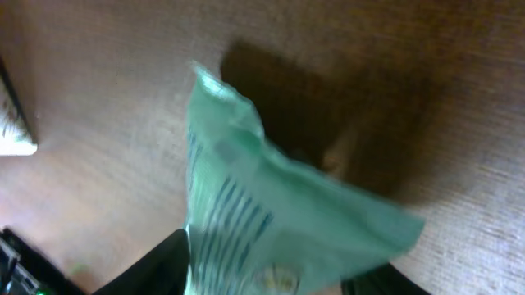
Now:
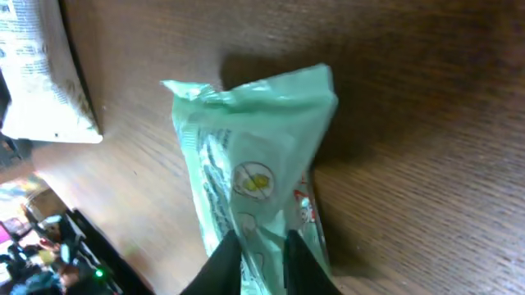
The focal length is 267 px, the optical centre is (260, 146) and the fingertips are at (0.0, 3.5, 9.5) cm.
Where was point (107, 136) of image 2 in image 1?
[42, 146]
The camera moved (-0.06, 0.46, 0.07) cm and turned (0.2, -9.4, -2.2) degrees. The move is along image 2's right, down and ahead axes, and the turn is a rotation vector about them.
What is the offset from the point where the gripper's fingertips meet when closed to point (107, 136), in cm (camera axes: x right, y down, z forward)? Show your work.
In image 1: (42, 146)
Lens distortion: small
With the camera's turn undone = (42, 146) rotated by (-0.2, 9.4, 2.2) degrees = (107, 140)
Shift in y = 140 - 136 = 4 px, too small to triangulate
Estimated depth ≈ 26.1 cm
Right of the camera = (x - centre x) · depth / focal length = (107 - 260) · 26.1 / 267 = -15.0 cm
Down from the camera = (y - centre y) · depth / focal length = (136 - 146) · 26.1 / 267 = -1.0 cm
From the fingertips = (right, down, depth) - fingertips = (-15.0, -1.0, 26.1) - (0.0, 3.5, 9.5) = (-15.0, -4.5, 16.6) cm
Is that point where the fingertips would close? no
